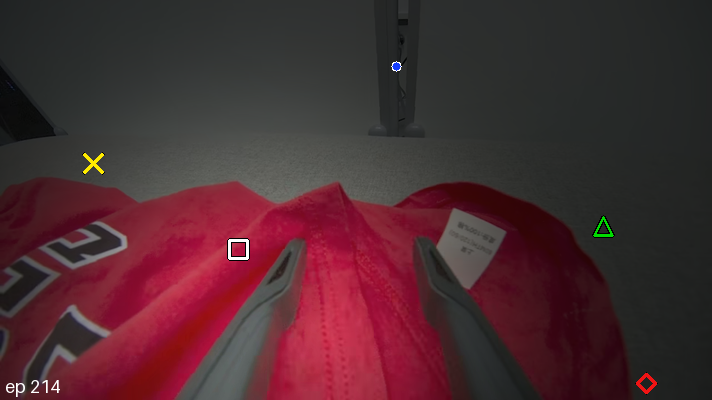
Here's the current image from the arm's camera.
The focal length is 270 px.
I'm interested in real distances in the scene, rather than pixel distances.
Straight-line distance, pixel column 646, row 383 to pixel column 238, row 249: 0.165 m.
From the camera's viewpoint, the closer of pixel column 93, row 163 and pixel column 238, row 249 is pixel column 238, row 249.
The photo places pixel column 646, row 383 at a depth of 0.098 m.
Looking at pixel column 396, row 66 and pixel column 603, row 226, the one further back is pixel column 396, row 66.
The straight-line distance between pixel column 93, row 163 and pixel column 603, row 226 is 0.450 m.
